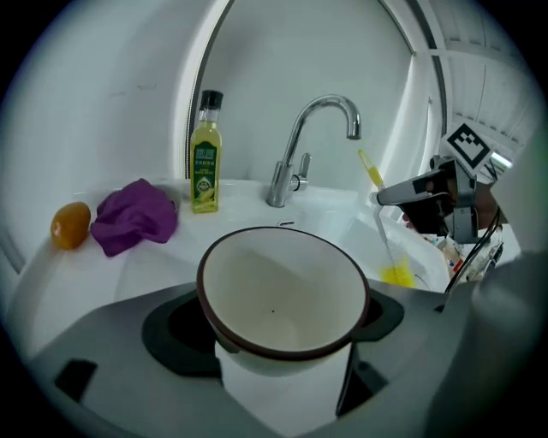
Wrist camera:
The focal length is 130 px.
- Distance from point (x=181, y=228) to the yellow bottle located at (x=204, y=155) (cm)? Digits only.
= 12.4
- Distance from point (x=220, y=267) to point (x=181, y=206) (cm)? Digits only.
= 20.1
- Distance from point (x=207, y=152) to point (x=297, y=217) (cm)? Digits only.
= 22.9
- Distance from point (x=203, y=186) to point (x=351, y=227) (cm)? Digits only.
= 46.1
- Compute the depth of the yellow bottle located at (x=204, y=155) in camera coordinates. I need it in cm. Digits only.
= 17.1
- Going by depth from the camera, is point (x=203, y=186) the nearer one relative to point (x=220, y=267)?
= Nope.
